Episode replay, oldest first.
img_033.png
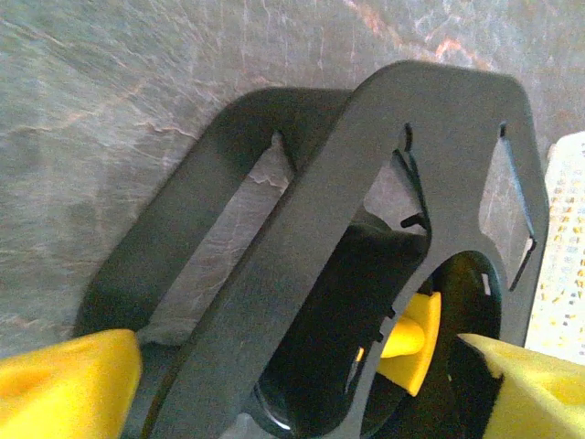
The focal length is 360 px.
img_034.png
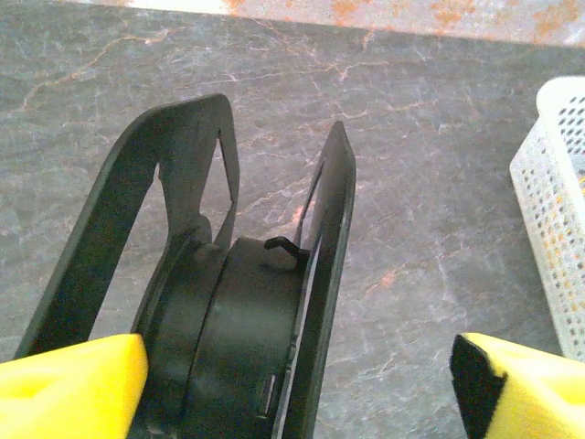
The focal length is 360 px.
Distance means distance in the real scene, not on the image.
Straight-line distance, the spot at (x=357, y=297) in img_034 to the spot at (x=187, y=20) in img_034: 0.402 metres.
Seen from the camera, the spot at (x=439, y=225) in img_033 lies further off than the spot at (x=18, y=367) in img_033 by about 0.064 metres.
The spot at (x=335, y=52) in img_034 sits 0.465 metres from the camera.
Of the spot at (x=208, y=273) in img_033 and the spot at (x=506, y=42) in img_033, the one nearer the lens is the spot at (x=208, y=273) in img_033.
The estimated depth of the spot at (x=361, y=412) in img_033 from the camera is 0.119 metres.
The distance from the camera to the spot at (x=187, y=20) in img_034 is 0.459 metres.
